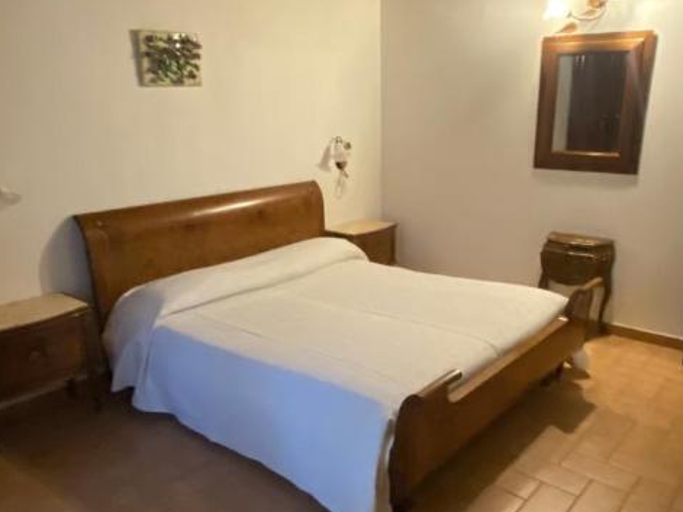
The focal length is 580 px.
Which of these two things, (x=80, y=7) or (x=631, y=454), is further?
(x=80, y=7)

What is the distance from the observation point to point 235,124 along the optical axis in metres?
3.57

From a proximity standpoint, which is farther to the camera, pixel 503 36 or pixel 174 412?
pixel 503 36

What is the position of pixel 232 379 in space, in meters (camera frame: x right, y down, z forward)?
(-0.42, 0.50, 2.35)

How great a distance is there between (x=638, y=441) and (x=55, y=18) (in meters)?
3.24

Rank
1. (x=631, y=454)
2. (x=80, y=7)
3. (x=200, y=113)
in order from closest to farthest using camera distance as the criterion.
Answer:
(x=631, y=454) < (x=80, y=7) < (x=200, y=113)

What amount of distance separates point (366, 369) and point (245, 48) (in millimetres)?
2257

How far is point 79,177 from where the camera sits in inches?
117

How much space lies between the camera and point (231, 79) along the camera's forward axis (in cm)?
350

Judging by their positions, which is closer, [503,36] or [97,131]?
[97,131]

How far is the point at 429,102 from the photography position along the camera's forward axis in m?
4.22

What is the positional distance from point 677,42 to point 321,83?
217cm

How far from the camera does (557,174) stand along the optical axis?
3.71 m

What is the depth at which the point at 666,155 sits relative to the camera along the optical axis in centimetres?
324

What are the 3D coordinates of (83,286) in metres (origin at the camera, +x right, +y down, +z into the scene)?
(-1.28, 0.17, 3.05)

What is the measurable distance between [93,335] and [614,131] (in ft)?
10.2

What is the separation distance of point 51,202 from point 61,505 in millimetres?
1386

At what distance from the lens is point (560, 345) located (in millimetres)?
2661

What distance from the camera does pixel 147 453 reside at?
2585mm

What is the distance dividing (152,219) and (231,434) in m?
1.30

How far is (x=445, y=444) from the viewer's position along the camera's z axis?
206cm

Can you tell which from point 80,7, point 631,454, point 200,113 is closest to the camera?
point 631,454

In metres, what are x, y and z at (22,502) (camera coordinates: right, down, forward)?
(-1.21, 0.96, 2.30)
